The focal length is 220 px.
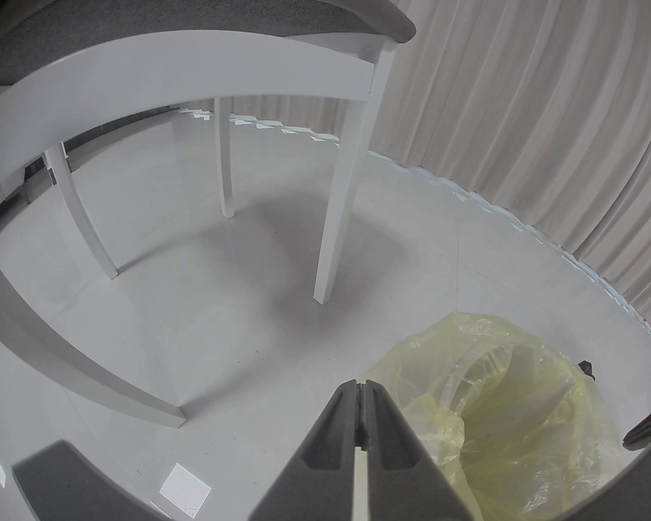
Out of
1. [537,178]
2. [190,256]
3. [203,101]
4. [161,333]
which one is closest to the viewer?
[161,333]

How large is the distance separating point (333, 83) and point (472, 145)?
1133 millimetres

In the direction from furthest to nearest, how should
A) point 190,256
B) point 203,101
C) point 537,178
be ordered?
1. point 203,101
2. point 537,178
3. point 190,256

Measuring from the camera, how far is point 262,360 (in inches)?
13.39

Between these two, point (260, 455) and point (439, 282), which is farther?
point (439, 282)

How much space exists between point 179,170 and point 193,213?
1.197ft

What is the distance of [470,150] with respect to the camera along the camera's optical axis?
35.47 inches

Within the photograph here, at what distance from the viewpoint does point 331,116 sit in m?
1.19

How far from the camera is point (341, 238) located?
1.080 feet

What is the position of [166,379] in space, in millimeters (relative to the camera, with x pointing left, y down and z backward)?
(268, 188, -287)

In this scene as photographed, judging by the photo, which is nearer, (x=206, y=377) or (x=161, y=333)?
(x=206, y=377)

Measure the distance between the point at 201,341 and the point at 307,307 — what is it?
0.685 feet

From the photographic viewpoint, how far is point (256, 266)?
482 mm

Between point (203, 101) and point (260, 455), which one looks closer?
point (260, 455)

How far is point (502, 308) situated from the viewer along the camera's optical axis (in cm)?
48.8

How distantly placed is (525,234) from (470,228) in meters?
0.52

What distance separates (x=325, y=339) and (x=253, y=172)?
716 millimetres

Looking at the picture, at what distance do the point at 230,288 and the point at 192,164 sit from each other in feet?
2.32

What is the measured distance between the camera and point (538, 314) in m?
0.49

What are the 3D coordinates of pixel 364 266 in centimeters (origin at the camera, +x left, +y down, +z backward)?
(-9.5, 1.4, -52.9)

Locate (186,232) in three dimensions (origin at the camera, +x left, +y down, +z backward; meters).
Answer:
(0.367, -0.075, -0.528)

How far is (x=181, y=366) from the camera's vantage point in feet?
1.01

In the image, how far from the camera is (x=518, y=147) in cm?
76.5
